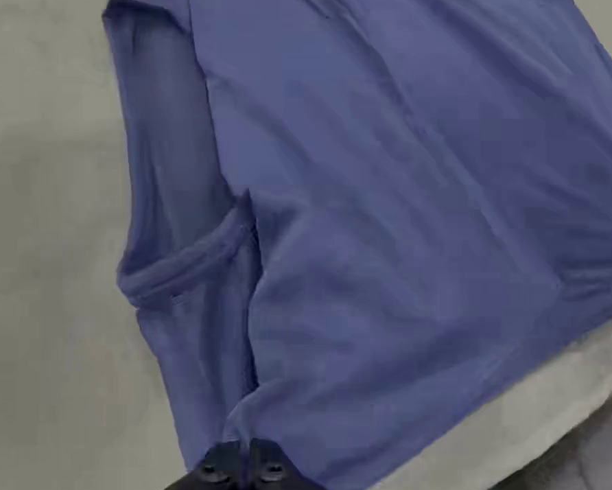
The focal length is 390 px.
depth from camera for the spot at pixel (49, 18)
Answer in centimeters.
20.4 centimeters

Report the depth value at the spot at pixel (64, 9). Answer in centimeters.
20.9 centimeters

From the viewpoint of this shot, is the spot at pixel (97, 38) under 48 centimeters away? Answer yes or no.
Yes

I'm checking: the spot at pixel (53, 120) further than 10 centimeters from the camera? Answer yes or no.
Yes

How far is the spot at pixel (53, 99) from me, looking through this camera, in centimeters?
18.9 centimeters

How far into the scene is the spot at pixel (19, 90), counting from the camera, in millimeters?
181 millimeters

